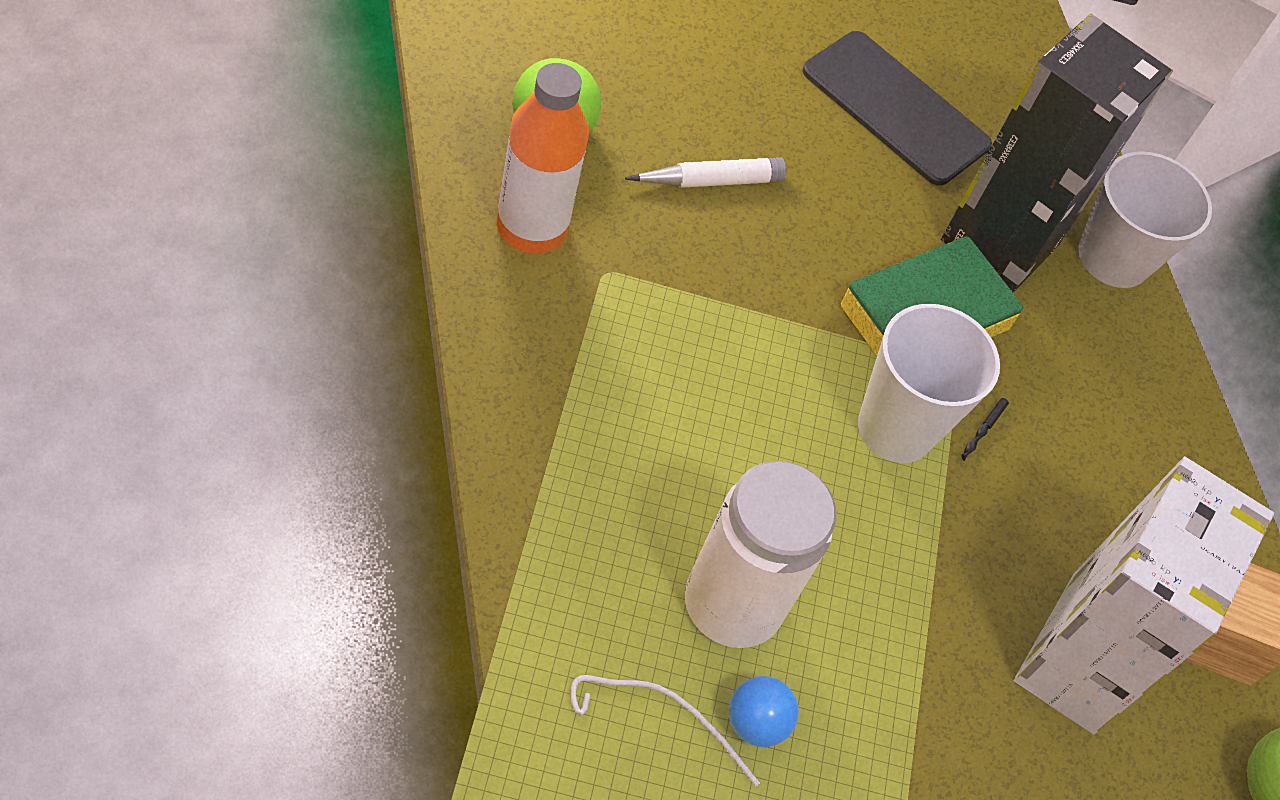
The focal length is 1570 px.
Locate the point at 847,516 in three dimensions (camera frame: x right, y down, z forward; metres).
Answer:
(0.142, 0.080, 1.071)

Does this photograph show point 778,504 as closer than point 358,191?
Yes

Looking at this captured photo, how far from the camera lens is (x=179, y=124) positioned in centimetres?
196.9

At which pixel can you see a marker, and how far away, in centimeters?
(717, 173), 119.2 centimeters

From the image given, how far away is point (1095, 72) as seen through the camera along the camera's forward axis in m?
1.05

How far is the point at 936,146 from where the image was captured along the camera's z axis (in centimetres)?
125.8

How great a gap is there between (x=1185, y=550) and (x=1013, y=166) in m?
0.34

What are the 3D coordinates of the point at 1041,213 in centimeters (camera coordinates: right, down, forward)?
(28.9, -13.4, 113.1)

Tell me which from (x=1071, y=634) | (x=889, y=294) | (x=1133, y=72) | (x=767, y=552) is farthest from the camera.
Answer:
(x=889, y=294)

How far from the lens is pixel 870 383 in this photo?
42.11 inches

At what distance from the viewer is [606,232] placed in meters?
1.17

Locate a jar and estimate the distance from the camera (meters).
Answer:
(760, 553), 0.898 meters

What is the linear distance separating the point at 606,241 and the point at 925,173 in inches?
10.68

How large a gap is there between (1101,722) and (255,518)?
3.298 feet

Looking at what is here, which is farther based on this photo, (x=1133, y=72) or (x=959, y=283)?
(x=959, y=283)

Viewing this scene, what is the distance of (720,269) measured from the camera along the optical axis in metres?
1.17

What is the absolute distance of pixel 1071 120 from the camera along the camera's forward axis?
3.486 ft

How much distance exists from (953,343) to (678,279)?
0.21 m

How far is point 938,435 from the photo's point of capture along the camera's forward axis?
1062mm
